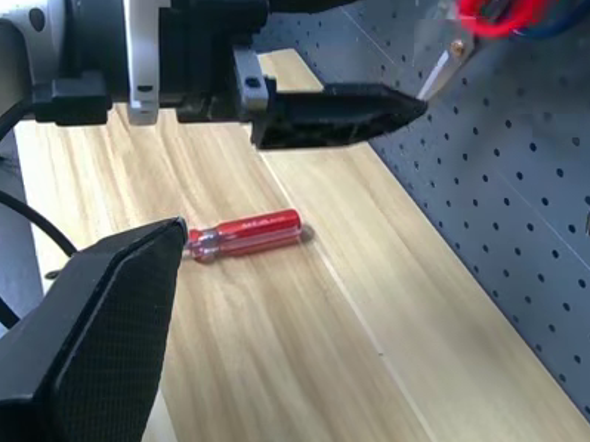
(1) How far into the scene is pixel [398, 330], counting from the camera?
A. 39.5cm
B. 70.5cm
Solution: A
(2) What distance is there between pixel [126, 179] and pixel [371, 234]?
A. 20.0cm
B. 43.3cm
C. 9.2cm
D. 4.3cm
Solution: A
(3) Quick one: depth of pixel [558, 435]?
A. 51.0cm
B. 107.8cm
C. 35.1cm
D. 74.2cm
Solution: C
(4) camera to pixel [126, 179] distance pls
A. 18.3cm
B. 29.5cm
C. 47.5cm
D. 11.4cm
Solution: C
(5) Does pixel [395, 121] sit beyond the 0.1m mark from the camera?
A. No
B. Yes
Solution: B
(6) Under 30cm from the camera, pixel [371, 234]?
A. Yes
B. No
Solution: B
